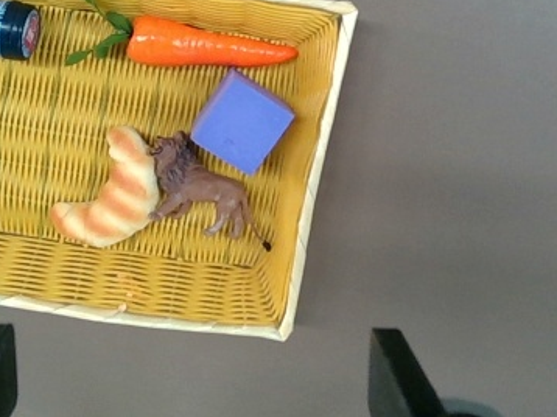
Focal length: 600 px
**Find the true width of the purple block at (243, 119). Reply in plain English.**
I'd estimate 0.066 m.

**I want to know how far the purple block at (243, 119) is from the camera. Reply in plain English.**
It's about 0.487 m away.

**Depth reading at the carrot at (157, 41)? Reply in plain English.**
Approximately 0.501 m.

